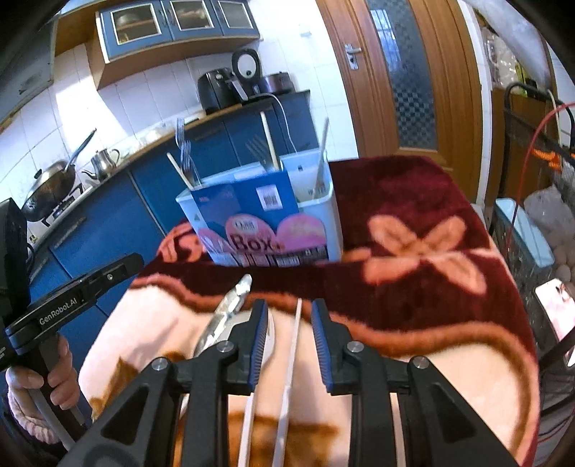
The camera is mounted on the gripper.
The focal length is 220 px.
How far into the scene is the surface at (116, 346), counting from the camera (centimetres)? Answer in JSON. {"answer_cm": 22.9}
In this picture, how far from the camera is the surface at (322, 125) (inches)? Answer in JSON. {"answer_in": 53.8}
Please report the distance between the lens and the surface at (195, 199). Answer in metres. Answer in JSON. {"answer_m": 0.235}
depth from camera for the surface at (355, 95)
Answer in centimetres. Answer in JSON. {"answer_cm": 106.9}
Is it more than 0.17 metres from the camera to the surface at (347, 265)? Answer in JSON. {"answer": true}
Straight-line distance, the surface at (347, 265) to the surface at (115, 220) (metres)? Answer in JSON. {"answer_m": 0.719}
